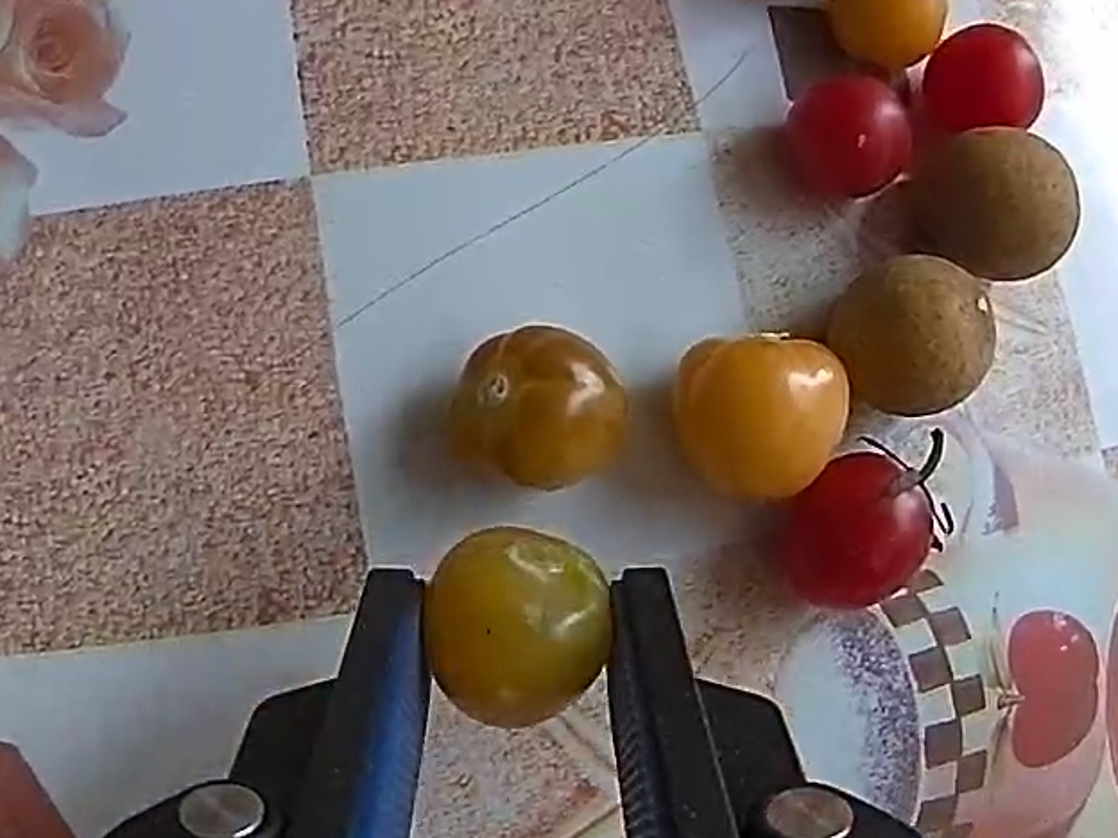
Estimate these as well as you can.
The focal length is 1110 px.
Knock the yellow-green tomato near 513,618 into the tan fruit near 912,335: which way does the tan fruit near 912,335 go on camera, right or left? -> right
Which side of the yellow-green tomato near 513,618, right or left in the image, would need padding to protect it from a sideways knock against the tan fruit near 912,335? -> right
